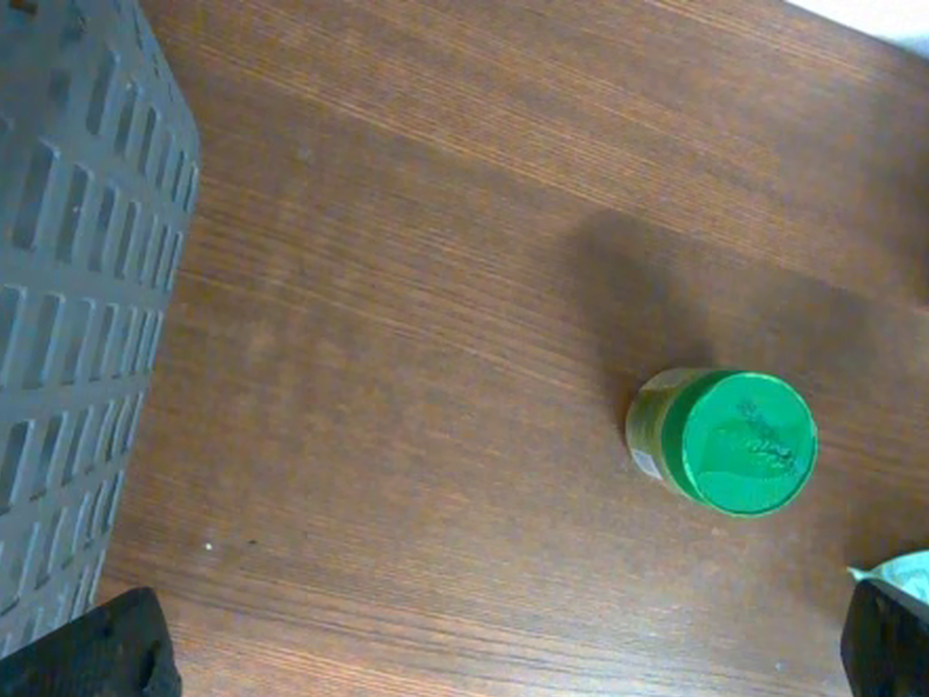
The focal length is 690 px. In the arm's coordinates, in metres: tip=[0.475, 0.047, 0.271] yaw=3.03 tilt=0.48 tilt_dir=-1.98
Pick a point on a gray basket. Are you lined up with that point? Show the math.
Gray basket: at (20, 154)
Spot straight below the gripper: (431, 444)
Error right in the picture ≈ -0.106 m
Error up in the picture ≈ 0.087 m
Picture right, in the arm's axes = (cos(yaw), sin(yaw)) = (cos(3.03), sin(3.03)) = (-0.994, 0.111)
Picture up, in the arm's axes = (-sin(yaw), cos(yaw)) = (-0.111, -0.994)
Move = error right · picture right + error up · picture up = -0.106 · (-0.994, 0.111) + 0.087 · (-0.111, -0.994) = (0.096, -0.098) m
Goal = tip + move = (0.475, 0.047) + (0.096, -0.098) = (0.571, -0.051) m
Distance to move = √(0.096² + (-0.098)²) = 0.137 m
Lined up (within 0.02 m)? 0.137 ≥ 0.02, so no
